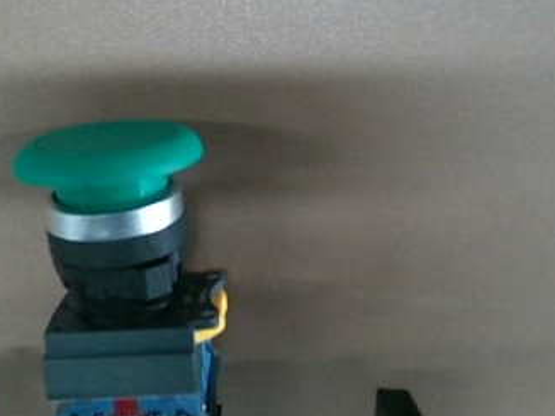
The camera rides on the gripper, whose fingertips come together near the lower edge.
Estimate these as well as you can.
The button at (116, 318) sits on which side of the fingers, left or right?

left

